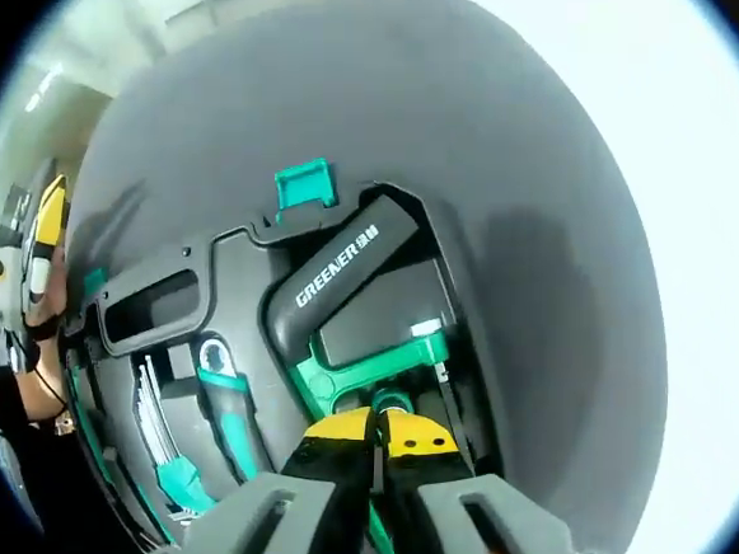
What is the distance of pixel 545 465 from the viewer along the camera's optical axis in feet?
0.396

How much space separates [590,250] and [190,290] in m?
0.274

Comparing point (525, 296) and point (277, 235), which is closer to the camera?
point (277, 235)

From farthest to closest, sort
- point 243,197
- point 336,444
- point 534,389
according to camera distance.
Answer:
point 243,197 > point 534,389 > point 336,444

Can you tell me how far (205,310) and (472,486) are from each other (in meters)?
0.138

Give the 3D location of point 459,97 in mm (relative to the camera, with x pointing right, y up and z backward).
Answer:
(76, 158, -187)

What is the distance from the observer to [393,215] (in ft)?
0.425

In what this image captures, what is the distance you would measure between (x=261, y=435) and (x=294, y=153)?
0.592 ft

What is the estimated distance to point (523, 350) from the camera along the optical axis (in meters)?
0.142

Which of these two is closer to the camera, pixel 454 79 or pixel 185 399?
pixel 185 399

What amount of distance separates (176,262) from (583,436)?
0.958 feet

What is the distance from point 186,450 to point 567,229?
0.298 metres

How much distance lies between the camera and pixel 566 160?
17.4cm

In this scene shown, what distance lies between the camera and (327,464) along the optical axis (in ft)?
0.210

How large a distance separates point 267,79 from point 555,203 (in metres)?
0.276

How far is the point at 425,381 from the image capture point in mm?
121

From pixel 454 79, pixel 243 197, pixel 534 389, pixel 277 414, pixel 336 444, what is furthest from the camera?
pixel 454 79

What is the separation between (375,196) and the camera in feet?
0.438

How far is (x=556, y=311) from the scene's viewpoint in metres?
0.145

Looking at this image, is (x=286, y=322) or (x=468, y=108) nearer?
(x=286, y=322)

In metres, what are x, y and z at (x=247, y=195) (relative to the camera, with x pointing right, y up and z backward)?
(-0.086, 0.058, -0.170)

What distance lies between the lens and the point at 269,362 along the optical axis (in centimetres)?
11.8

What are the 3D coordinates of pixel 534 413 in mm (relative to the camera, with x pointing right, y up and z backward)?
(105, -87, -132)
